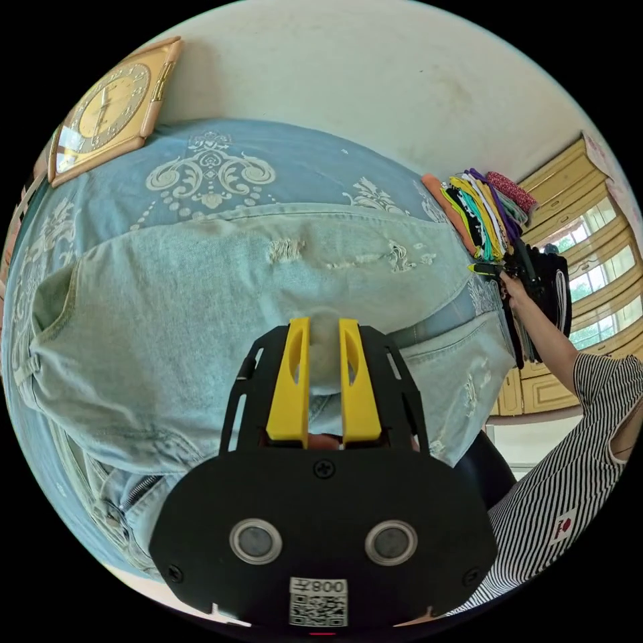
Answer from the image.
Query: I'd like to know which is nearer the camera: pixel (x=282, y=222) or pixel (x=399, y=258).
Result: Pixel (x=282, y=222)
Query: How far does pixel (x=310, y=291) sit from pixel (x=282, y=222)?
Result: 9.2 cm
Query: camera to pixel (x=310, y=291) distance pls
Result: 18.8 cm
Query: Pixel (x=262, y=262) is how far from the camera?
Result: 17.1 cm
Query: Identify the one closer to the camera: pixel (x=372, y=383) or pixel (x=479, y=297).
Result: Pixel (x=372, y=383)
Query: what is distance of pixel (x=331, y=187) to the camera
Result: 27.5 cm
